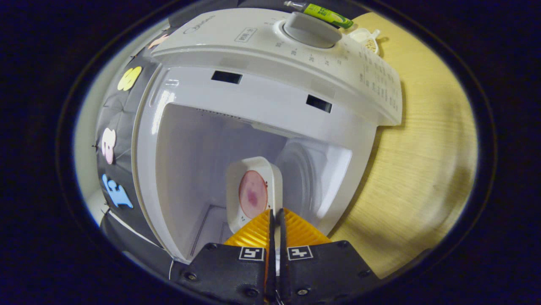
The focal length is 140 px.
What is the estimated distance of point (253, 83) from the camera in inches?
3.34

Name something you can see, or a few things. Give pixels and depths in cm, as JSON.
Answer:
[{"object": "white plate", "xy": [236, 178], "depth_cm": 20.5}]

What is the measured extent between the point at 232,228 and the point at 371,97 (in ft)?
0.89

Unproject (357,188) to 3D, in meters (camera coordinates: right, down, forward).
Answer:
(0.119, 0.052, 0.154)

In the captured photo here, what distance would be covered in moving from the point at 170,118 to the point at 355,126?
19.1 centimetres

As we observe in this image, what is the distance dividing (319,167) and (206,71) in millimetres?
177

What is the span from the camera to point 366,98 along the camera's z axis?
0.244 ft

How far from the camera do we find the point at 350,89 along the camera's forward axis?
7.2 cm

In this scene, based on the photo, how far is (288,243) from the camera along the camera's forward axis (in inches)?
2.95

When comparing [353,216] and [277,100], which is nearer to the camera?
[277,100]

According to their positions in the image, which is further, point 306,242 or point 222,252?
point 306,242

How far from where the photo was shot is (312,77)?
7.1cm

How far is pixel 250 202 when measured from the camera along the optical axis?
0.602ft

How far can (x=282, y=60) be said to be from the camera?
0.06 m

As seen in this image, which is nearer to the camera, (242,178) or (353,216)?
(353,216)

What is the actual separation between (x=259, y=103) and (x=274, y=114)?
0.046ft

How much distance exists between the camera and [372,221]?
0.11 metres

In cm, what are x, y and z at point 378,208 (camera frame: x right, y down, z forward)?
(12.6, 7.0, 10.9)
